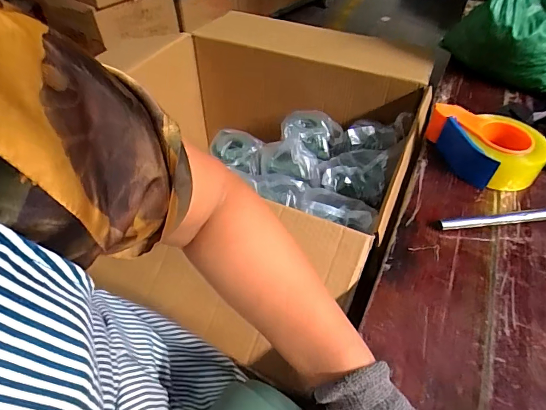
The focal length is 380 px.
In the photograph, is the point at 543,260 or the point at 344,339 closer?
the point at 344,339

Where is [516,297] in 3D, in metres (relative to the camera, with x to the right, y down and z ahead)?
(0.284, 0.108, 0.442)

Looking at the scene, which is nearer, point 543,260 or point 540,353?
point 540,353

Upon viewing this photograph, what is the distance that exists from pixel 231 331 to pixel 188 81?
73.1 cm

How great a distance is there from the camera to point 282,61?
87.7 centimetres

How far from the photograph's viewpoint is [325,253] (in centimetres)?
49.3

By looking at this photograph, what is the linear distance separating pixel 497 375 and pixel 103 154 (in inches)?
16.23

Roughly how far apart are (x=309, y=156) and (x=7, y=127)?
598mm

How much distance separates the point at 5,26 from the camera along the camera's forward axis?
0.154 metres

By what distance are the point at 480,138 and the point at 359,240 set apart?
27.4 centimetres

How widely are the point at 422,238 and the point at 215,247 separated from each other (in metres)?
0.310

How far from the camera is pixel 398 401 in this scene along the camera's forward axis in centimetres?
27.3

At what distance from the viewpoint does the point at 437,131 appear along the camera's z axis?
0.625 m

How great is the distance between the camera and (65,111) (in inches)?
6.55

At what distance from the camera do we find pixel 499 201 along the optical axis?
0.556 meters

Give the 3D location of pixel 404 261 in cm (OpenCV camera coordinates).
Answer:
(16.4, 7.1, 47.5)

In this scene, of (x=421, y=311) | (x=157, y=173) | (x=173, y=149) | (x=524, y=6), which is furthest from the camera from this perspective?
(x=524, y=6)

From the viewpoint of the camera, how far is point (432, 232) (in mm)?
512

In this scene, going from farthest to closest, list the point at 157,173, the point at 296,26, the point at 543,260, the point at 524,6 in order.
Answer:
1. the point at 296,26
2. the point at 524,6
3. the point at 543,260
4. the point at 157,173

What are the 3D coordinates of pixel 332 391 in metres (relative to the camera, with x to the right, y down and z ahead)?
(0.043, 0.134, 0.277)

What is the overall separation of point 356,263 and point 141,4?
6.500 feet

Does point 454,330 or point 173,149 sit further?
point 454,330

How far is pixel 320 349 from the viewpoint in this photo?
0.286m
